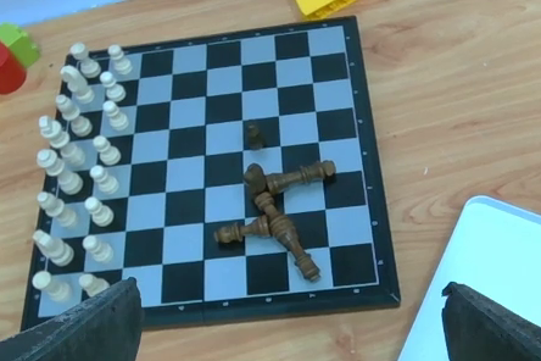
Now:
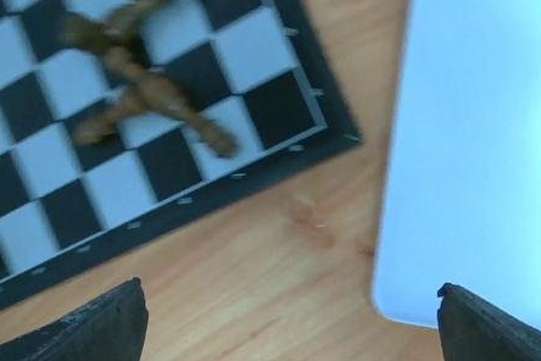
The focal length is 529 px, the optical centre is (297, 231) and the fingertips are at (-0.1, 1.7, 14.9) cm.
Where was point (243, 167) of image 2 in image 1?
[317, 291]
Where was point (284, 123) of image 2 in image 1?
[354, 274]
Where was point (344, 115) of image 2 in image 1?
[394, 282]
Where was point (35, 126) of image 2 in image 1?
[188, 220]
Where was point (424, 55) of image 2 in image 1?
[452, 267]
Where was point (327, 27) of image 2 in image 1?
[395, 231]
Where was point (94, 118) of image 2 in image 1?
[233, 227]
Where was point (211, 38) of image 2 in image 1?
[325, 210]
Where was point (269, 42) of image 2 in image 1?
[361, 225]
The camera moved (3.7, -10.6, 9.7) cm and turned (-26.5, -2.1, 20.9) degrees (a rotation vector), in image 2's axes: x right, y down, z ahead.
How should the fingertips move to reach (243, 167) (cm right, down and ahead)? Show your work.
Same point in image 1: (317, 291)
Lens distortion: small
Corrected for the turn = (317, 291) rotated by (26.5, 2.1, -20.9) degrees = (313, 28)
Disparity in y = 28 - 167 = -139 px
Pixels from centre = 28 - 231 = -203 px
Depth = (focal length * move down - pixels from centre * move ahead) / disparity = (529 * (-10.6) - (-203) * 9.7) / (-139) = (-5607.4 - (-1969.1)) / (-139) = -3638.3 / (-139) = 26.2 cm
Right of the camera = (x - centre x) * depth / focal length = (243 - 297) * 26.2 / 529 = -2.7 cm
Down from the camera = (y - centre y) * depth / focal length = (167 - 231) * 26.2 / 529 = -3.2 cm
Offset = (right, down, depth) - fingertips = (-2.7, -3.2, 26.2) - (-0.1, 1.7, 14.9) = (-2.6, -4.9, 11.3) cm
Between the fingers? no
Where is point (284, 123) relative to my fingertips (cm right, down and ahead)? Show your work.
Same point in image 1: (354, 274)
Lens distortion: small
Corrected for the turn = (354, 274) rotated by (26.5, 2.1, -20.9) degrees = (344, -6)
Disparity in y = -6 - 123 = -129 px
Pixels from centre = -6 - 231 = -237 px
Depth = (focal length * move down - pixels from centre * move ahead) / disparity = (529 * (-10.6) - (-237) * 9.7) / (-129) = (-5607.4 - (-2298.9)) / (-129) = -3308.5 / (-129) = 25.6 cm
Right of the camera = (x - centre x) * depth / focal length = (284 - 297) * 25.6 / 529 = -0.6 cm
Down from the camera = (y - centre y) * depth / focal length = (123 - 231) * 25.6 / 529 = -5.2 cm
Offset = (right, down, depth) - fingertips = (-0.6, -5.2, 25.6) - (-0.1, 1.7, 14.9) = (-0.5, -6.9, 10.7) cm
Between the fingers? no
